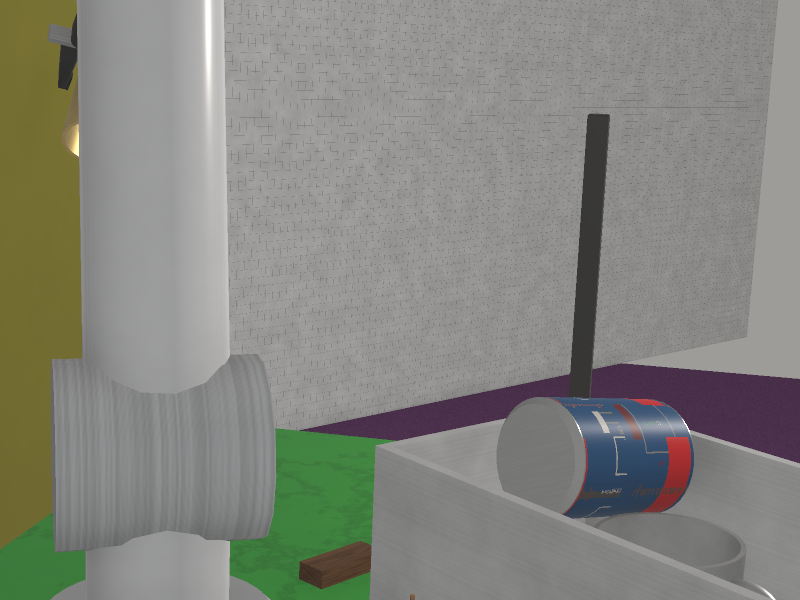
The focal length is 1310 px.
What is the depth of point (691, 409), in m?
4.76
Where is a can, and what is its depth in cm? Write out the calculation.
Pixel: (596, 455)
Edges: (496, 458), (694, 458)
Size in the image = 694 - 496 = 198 px
Real size: about 12.6 cm
Distance from the camera = focal length * real size / size in the image = 1310 * 12.6 / 198 = 83.4 cm
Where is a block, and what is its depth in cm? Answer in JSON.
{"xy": [336, 565], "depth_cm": 89.5}
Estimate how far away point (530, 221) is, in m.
4.91
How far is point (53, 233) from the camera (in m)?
1.15
